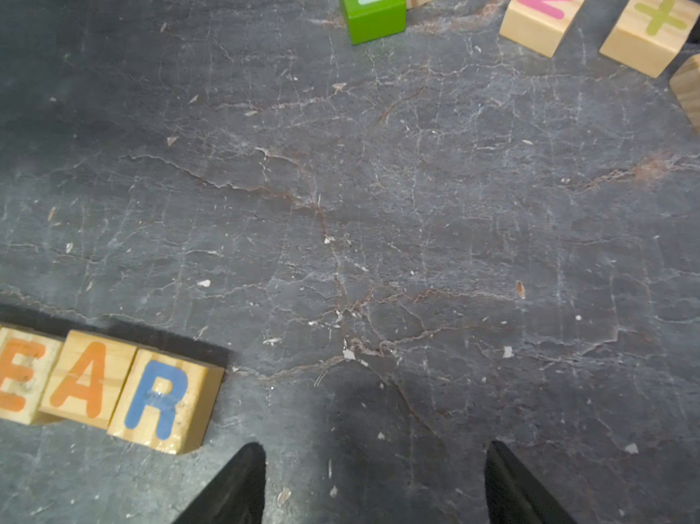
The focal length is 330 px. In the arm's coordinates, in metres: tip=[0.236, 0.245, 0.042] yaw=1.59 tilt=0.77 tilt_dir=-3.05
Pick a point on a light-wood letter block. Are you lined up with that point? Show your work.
Light-wood letter block: pixel (96, 359)
Spot straight below the gripper: (383, 450)
Error right in the image ≈ -0.111 m
Error up in the image ≈ 0.030 m
Image right, in the arm's axes = (cos(yaw), sin(yaw)) = (cos(1.59), sin(1.59)) = (-0.019, 1.000)
Image up, in the arm's axes = (-sin(yaw), cos(yaw)) = (-1.000, -0.019)
Move = error right × image right + error up × image up = -0.111 × (-0.019, 1.000) + 0.030 × (-1.000, -0.019) = (-0.028, -0.112) m
Goal = tip + move = (0.236, 0.245) + (-0.028, -0.112) = (0.208, 0.133) m
Distance to move = √((-0.028)² + (-0.112)²) = 0.115 m
Lined up (within 0.02 m)? 0.115 ≥ 0.02, so no
